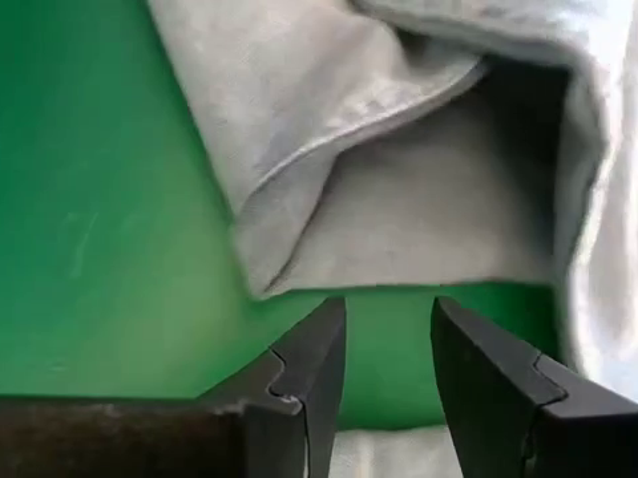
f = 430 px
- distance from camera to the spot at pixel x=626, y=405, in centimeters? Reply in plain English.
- Somewhere near 5.5 centimetres.
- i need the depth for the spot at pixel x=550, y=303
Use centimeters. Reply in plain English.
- It's 16.8 centimetres away.
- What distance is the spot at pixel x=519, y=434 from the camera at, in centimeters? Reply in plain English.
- It's 6.0 centimetres away.
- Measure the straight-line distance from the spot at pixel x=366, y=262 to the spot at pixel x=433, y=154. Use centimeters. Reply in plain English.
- 5.3 centimetres
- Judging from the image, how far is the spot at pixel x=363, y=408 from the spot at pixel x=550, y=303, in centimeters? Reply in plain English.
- ~8.7 centimetres
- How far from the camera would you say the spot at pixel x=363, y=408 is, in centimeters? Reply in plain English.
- Roughly 14.3 centimetres from the viewpoint.
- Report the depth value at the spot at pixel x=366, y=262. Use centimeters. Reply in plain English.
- Approximately 15.6 centimetres.
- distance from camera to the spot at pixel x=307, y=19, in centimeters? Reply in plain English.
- I'd estimate 15.4 centimetres.
